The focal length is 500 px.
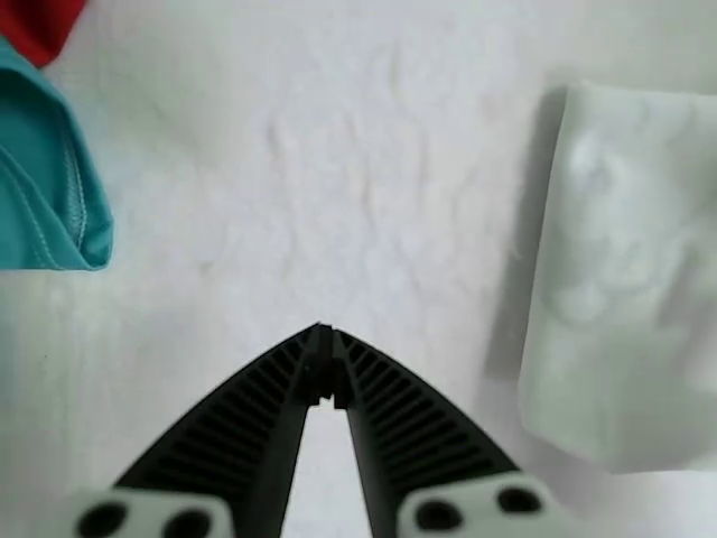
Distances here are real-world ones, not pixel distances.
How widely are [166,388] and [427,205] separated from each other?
13.1 cm

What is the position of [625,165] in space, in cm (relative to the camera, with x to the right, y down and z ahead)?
(9.8, -3.8, 18.6)

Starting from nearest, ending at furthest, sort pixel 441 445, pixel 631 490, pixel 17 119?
pixel 441 445, pixel 17 119, pixel 631 490

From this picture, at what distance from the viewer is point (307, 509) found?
0.768 feet

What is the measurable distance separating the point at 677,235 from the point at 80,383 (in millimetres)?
245

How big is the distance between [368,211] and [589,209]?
84mm

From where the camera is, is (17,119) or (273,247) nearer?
(17,119)

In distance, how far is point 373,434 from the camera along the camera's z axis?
93 millimetres

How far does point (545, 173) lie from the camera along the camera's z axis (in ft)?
0.612

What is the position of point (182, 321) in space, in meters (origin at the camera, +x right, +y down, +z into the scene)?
(-0.070, 0.021, 0.202)

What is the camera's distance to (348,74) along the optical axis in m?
0.173

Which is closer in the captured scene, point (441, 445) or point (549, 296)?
point (441, 445)

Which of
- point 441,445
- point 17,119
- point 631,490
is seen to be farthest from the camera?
point 631,490

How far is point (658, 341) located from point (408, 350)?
10.4 cm

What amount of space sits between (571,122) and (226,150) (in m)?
0.123

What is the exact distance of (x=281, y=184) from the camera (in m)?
0.185

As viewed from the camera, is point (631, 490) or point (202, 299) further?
point (631, 490)

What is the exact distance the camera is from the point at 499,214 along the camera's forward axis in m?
0.191

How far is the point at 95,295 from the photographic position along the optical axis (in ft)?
0.646

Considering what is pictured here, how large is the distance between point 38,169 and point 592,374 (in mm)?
223

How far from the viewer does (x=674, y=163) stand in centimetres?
18.7

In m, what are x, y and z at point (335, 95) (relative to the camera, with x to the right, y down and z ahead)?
(-0.008, -0.060, 0.175)

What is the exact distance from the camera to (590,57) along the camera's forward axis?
17.4 cm
